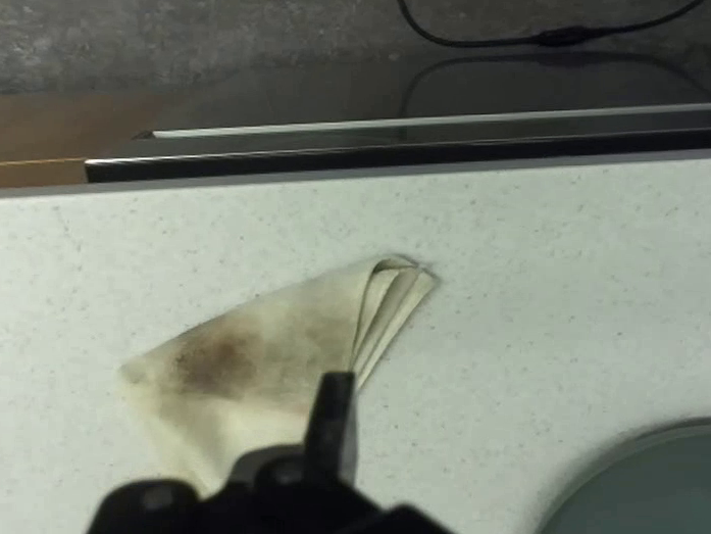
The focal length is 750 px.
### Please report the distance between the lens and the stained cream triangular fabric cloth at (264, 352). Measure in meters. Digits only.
0.464

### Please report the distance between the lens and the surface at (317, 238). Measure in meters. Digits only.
0.455

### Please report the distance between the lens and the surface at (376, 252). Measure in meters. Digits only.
0.458

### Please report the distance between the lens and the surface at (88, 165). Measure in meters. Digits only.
0.504

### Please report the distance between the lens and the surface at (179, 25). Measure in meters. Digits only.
1.284

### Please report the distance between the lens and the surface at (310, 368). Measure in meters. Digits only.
0.466

